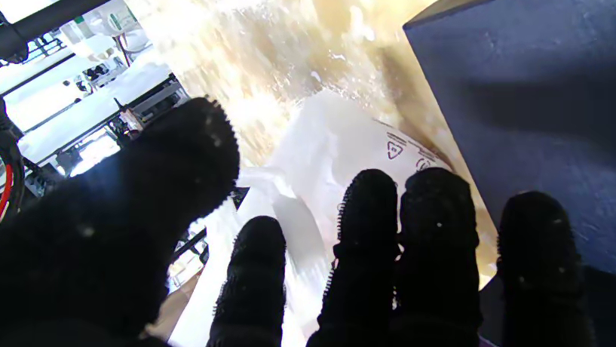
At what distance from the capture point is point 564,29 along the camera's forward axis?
0.130m

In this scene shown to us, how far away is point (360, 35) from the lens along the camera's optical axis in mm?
260

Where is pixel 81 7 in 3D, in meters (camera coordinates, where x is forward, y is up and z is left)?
(0.799, 0.315, 0.430)

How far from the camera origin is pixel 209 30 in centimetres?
48.2

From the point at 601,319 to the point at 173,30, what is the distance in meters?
0.599

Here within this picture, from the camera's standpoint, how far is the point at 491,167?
0.197m

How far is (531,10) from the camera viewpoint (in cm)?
13.5

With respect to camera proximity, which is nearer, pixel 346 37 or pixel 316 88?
pixel 346 37

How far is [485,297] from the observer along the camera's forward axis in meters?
0.216

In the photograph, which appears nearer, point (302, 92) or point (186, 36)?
point (302, 92)

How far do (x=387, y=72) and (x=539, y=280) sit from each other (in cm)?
17.9

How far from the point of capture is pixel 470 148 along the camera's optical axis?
20.1cm

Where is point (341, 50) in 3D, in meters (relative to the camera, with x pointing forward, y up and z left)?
(0.287, 0.085, -0.023)

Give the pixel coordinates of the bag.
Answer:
[329, 156]

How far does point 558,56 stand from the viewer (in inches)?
5.39

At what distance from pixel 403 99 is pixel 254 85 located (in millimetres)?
246

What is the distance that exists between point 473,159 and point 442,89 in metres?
0.040

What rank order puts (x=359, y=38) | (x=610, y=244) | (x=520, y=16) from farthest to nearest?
(x=359, y=38)
(x=610, y=244)
(x=520, y=16)
